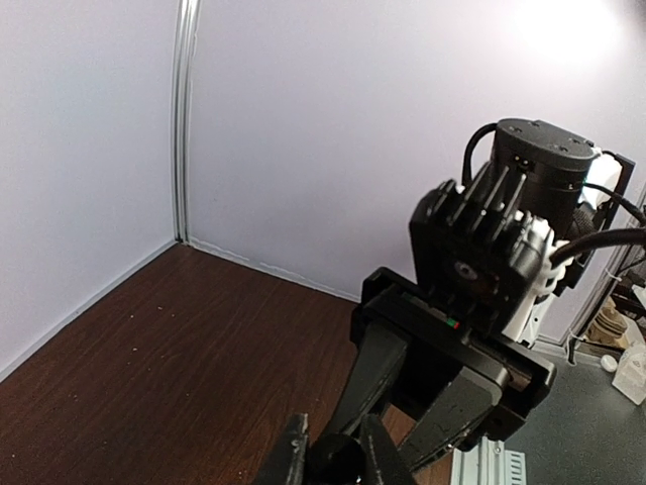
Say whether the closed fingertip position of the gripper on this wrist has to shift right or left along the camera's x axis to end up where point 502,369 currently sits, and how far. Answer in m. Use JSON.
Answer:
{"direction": "right", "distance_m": 0.069}

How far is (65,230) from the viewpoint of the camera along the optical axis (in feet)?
1.627

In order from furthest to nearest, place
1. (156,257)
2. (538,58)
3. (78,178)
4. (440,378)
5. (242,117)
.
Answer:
(156,257), (242,117), (78,178), (538,58), (440,378)

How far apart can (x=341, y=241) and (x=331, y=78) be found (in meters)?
0.337

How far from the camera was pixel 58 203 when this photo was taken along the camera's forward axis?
466 mm

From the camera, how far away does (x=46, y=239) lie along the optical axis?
1.503 ft

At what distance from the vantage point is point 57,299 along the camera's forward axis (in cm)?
50.1

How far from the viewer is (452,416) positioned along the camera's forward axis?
4.40 inches

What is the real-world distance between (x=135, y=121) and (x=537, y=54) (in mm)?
786

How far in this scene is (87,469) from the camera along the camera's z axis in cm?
30.4

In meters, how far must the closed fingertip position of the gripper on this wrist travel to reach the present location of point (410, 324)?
0.061

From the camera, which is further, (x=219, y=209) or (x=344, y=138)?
(x=219, y=209)

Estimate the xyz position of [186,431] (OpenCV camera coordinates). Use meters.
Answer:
(-0.204, 0.249, 0.400)

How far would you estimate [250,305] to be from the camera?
65.7 cm

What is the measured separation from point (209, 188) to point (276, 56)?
1.150 feet

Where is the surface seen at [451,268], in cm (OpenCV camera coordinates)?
(3.4, 0.4, 9.1)

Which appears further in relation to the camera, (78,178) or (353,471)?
(78,178)

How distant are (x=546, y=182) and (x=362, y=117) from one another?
51.3cm

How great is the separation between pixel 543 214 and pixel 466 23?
0.509 meters

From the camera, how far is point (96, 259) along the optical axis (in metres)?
0.592

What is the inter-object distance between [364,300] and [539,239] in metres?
0.104

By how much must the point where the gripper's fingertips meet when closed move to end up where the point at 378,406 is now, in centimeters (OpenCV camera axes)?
(1.9, 1.4, 4.3)

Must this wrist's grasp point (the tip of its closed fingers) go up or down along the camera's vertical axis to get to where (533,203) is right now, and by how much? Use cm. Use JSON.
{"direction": "up", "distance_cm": 7.8}

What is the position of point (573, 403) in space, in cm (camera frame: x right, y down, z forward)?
(48.3, 30.1, 51.5)

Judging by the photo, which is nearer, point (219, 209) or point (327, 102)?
point (327, 102)

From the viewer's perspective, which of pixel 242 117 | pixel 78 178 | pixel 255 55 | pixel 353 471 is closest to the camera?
pixel 353 471

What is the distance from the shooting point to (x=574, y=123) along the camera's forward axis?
476mm
